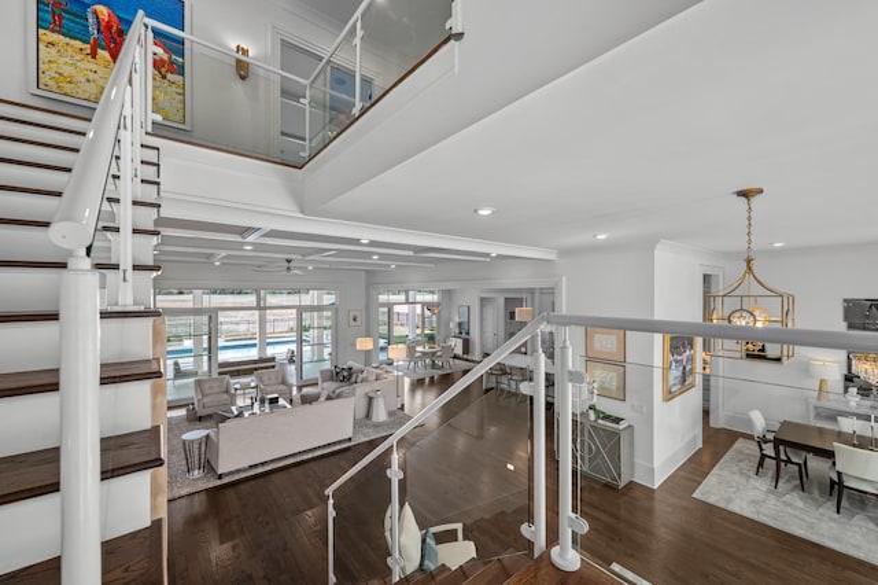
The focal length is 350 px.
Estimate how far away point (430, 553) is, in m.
2.53
